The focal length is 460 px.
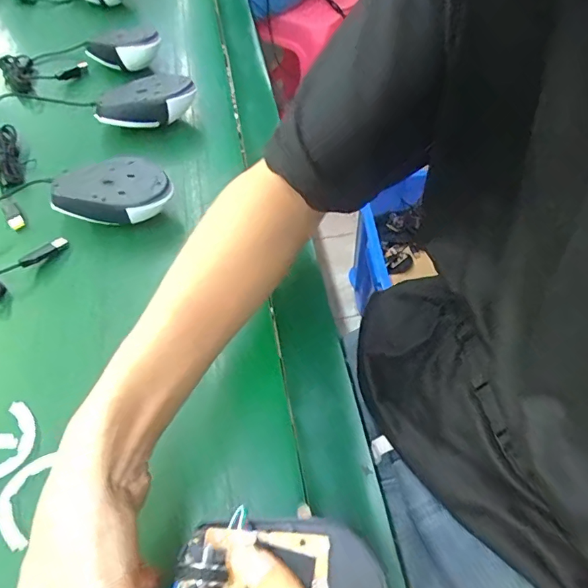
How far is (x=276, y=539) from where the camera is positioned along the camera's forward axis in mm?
256

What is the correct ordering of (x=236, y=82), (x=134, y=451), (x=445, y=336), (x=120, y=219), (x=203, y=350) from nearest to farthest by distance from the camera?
(x=134, y=451)
(x=203, y=350)
(x=445, y=336)
(x=120, y=219)
(x=236, y=82)

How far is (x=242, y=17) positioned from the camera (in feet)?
2.357

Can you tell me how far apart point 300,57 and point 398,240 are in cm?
61.6

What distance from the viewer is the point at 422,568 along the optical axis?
0.360 metres

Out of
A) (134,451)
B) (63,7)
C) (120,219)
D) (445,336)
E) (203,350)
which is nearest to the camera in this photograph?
(134,451)

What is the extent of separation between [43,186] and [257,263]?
0.920ft

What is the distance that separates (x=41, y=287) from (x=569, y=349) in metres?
0.435

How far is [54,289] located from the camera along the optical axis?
439mm

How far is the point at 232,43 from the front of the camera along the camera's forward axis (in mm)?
670

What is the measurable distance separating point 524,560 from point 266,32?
130.6 centimetres

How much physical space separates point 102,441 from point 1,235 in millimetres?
336

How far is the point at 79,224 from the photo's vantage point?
0.459 meters

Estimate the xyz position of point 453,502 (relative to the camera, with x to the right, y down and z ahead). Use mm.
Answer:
(114, 150, 332)

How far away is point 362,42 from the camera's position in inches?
10.14

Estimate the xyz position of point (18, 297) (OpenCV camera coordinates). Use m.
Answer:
(-0.260, 0.003, 0.436)

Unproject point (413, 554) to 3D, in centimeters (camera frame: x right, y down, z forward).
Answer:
(9.5, 20.7, 36.9)

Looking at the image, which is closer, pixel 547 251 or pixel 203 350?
pixel 547 251

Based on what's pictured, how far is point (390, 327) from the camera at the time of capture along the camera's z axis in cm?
44.3

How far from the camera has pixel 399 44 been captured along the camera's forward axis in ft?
0.813

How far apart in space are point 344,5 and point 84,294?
123.4cm

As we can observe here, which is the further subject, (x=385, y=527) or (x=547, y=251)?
(x=385, y=527)

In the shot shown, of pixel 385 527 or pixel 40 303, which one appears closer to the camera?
pixel 385 527
